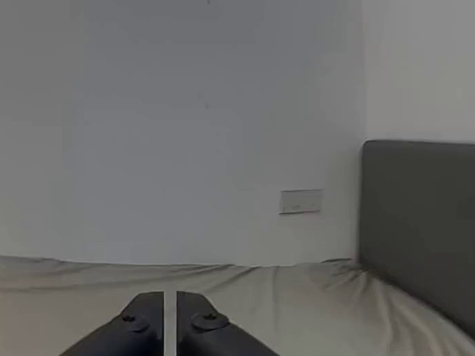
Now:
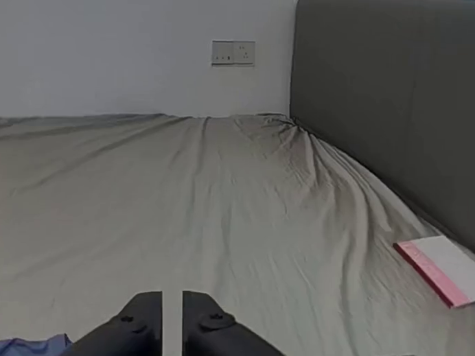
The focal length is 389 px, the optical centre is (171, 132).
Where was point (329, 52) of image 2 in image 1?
[397, 199]
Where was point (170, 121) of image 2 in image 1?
[239, 273]
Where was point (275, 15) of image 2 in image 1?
[340, 161]
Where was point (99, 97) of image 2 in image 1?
[167, 248]
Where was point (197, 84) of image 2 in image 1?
[265, 234]
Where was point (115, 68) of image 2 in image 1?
[184, 220]
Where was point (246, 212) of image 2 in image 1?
out of view
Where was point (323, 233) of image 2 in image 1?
out of view
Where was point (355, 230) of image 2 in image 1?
out of view
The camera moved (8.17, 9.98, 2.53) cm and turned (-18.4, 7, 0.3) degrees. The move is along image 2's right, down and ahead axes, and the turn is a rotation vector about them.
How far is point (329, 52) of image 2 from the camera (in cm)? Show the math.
In image 1: (397, 199)
Lens distortion: too large to triangulate
Estimated depth: about 121.7 cm
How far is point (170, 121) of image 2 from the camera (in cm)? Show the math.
In image 1: (239, 273)
Lens distortion: too large to triangulate
Estimated depth: about 146.2 cm
